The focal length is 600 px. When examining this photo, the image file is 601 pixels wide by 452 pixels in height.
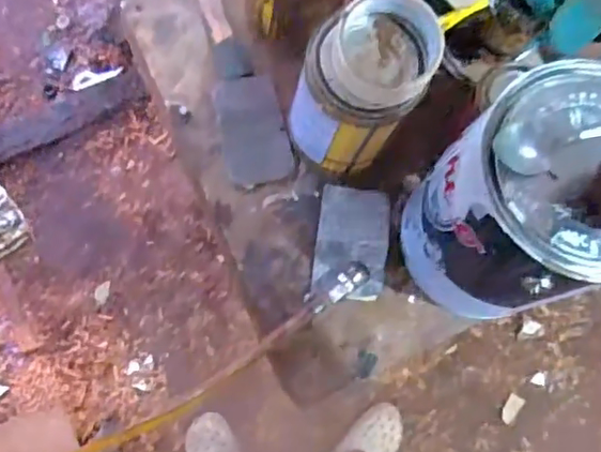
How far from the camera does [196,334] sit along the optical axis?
4.138 ft

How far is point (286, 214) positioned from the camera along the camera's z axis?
60.6cm

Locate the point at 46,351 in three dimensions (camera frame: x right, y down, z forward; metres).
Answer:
(-0.540, 0.267, 1.226)

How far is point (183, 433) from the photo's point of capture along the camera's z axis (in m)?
1.22

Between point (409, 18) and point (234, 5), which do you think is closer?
point (409, 18)

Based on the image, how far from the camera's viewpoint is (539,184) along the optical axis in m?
0.43

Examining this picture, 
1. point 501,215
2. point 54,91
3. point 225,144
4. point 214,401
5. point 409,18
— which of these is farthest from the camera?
point 54,91

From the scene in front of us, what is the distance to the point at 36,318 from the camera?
1.24 meters

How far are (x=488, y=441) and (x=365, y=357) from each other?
84.2cm

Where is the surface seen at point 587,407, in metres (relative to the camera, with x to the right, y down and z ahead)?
(0.628, 0.401, 1.321)

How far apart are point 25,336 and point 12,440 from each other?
0.27 metres

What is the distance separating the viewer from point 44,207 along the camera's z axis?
1277 millimetres

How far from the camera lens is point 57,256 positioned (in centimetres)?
126.6

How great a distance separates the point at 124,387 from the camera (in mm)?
1229

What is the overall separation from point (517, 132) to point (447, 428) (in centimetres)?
100.1

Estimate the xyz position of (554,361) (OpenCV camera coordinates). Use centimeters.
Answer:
(56.0, 30.3, 133.9)

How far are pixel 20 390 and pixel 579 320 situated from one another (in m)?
1.21

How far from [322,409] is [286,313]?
700 millimetres

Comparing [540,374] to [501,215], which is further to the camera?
[540,374]

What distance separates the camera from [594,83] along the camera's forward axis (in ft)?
1.50

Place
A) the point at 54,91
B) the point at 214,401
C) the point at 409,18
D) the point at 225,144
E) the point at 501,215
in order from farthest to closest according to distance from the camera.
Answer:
1. the point at 54,91
2. the point at 214,401
3. the point at 225,144
4. the point at 409,18
5. the point at 501,215

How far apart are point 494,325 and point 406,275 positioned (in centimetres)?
82.7

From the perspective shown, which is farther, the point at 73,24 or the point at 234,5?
the point at 73,24
